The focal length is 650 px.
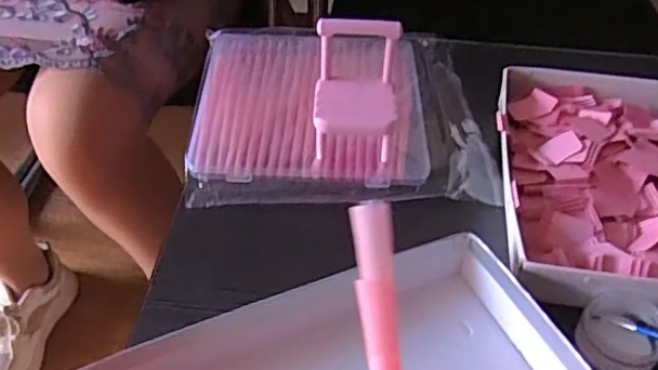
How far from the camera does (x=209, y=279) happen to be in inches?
18.02

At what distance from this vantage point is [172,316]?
1.442ft

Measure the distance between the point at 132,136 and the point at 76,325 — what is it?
0.548 metres

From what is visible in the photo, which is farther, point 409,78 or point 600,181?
point 409,78

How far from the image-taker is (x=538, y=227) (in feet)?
1.567

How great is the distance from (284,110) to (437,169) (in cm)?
15.4

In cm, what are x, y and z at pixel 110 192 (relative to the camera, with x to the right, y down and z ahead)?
(-22.0, 0.7, 65.8)

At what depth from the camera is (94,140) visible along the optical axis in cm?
63.3

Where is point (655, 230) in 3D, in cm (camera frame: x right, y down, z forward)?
(23.5, 3.3, 46.9)

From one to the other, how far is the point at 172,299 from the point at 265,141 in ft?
0.575

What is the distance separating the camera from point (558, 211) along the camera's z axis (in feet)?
1.574

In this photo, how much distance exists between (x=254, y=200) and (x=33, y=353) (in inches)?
25.21

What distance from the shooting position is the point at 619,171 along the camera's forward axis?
1.671 feet

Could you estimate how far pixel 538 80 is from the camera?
1.937 feet

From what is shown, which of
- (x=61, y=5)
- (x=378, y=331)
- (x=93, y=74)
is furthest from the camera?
(x=61, y=5)

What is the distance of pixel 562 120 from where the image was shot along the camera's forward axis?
54.6 cm

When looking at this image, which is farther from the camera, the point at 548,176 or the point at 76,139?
the point at 76,139

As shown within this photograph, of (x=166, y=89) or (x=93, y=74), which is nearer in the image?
(x=93, y=74)

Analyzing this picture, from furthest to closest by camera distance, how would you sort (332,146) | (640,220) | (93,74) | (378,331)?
1. (93,74)
2. (332,146)
3. (640,220)
4. (378,331)

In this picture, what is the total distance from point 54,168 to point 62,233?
59.0 cm

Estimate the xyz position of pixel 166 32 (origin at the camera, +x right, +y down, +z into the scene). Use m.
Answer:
(-0.175, -0.163, 0.700)

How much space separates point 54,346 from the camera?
1035 mm

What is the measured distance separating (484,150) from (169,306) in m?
0.288
